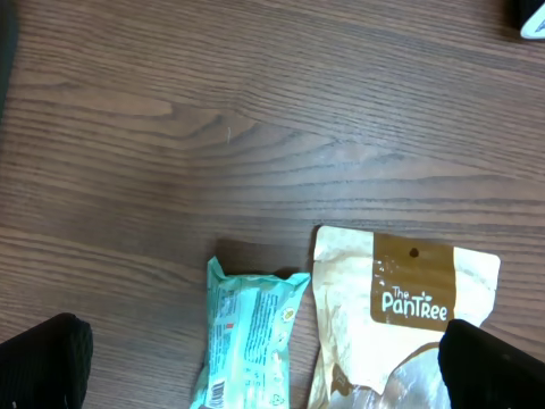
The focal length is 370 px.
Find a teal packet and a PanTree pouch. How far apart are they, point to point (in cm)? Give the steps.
Teal packet: at (251, 330), depth ~ 27.2 cm
PanTree pouch: at (410, 307), depth ~ 27.2 cm
Gap in the image plane ~ 11.9 cm
Depth gap = 27.2 - 27.2 = 0.0 cm
Distance = sqrt(gap in the image plane**2 + depth gap**2) = sqrt(11.9**2 + 0.0**2) = 11.9 cm
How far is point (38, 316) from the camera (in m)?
0.295
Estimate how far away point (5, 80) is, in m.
0.278
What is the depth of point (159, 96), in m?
0.287
